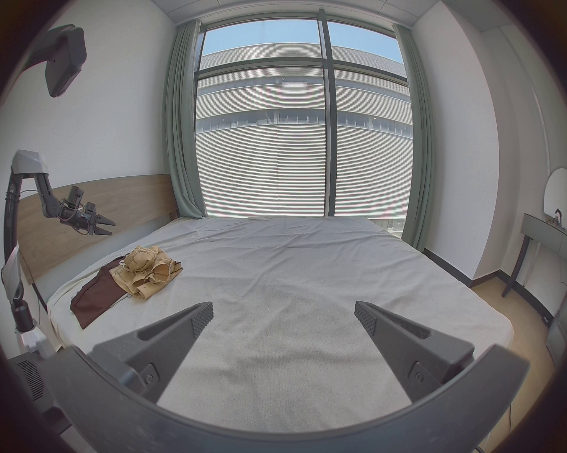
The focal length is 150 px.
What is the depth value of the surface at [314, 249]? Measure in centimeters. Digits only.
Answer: 79.3
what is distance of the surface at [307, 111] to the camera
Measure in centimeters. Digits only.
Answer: 131.0
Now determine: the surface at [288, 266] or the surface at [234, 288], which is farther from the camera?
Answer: surface at [288, 266]
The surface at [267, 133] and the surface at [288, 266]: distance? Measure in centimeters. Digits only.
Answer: 132.3
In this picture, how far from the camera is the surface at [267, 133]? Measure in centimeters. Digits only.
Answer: 136.8
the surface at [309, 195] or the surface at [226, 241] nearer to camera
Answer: surface at [226, 241]
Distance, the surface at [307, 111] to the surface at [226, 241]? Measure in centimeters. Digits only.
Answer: 144.2
